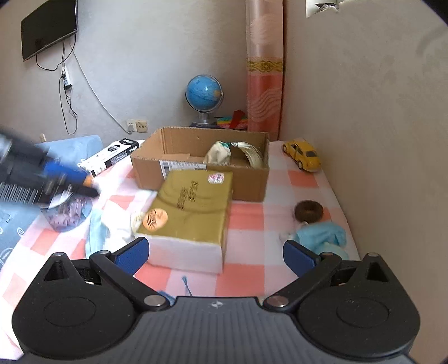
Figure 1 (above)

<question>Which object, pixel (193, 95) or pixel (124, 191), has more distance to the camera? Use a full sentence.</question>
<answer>Between pixel (124, 191) and pixel (193, 95), the one that lies farther from the camera is pixel (193, 95).</answer>
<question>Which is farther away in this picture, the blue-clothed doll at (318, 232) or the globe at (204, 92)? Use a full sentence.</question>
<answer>Of the pair the blue-clothed doll at (318, 232) and the globe at (204, 92), the one farther out is the globe.</answer>
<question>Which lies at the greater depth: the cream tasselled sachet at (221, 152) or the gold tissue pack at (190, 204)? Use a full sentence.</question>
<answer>Of the cream tasselled sachet at (221, 152) and the gold tissue pack at (190, 204), the one with the larger depth is the cream tasselled sachet.</answer>
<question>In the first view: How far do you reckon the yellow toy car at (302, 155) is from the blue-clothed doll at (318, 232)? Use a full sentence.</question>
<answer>The straight-line distance between the yellow toy car at (302, 155) and the blue-clothed doll at (318, 232) is 22 centimeters.</answer>
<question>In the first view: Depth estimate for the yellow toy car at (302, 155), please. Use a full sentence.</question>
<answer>The depth of the yellow toy car at (302, 155) is 40 centimeters.</answer>
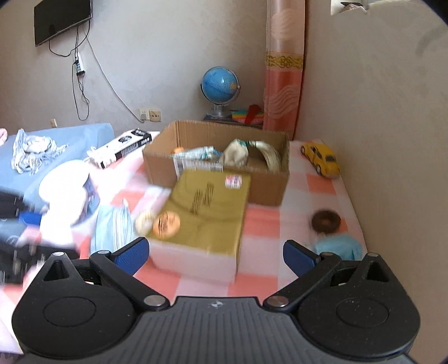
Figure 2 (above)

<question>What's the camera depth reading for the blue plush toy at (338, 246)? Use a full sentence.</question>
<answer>Looking through the camera, the blue plush toy at (338, 246) is about 21 centimeters away.</answer>
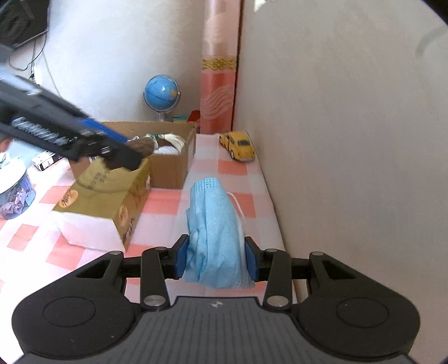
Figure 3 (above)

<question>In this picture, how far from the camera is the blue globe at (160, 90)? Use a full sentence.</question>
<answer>The blue globe at (160, 90) sits 99 centimeters from the camera.</answer>
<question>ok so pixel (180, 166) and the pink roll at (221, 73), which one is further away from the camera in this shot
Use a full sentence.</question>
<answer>Between pixel (180, 166) and the pink roll at (221, 73), the greater distance from the camera belongs to the pink roll at (221, 73).</answer>
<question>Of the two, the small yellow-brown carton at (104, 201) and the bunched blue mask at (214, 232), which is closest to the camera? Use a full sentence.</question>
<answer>Of the small yellow-brown carton at (104, 201) and the bunched blue mask at (214, 232), nearest the camera position is the bunched blue mask.</answer>
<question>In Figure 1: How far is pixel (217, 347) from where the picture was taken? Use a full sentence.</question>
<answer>The camera is separated from pixel (217, 347) by 4 centimeters.</answer>
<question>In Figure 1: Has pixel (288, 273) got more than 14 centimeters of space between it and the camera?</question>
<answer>yes</answer>
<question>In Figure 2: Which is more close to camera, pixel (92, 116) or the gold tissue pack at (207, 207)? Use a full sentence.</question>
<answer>Of pixel (92, 116) and the gold tissue pack at (207, 207), the shallower in depth is the gold tissue pack at (207, 207).</answer>
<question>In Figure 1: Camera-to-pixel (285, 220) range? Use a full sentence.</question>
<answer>The distance from the camera to pixel (285, 220) comes out to 30 centimeters.</answer>
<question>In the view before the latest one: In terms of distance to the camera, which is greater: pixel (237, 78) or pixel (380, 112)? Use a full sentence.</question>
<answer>Comparing pixel (237, 78) with pixel (380, 112), the object at greater depth is pixel (237, 78).</answer>
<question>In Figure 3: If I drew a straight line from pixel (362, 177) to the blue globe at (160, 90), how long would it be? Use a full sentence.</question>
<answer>A straight line from pixel (362, 177) to the blue globe at (160, 90) would be 109 centimeters long.</answer>
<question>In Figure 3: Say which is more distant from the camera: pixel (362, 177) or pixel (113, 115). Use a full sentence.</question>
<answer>Given pixel (362, 177) and pixel (113, 115), the farther one from the lens is pixel (113, 115).</answer>
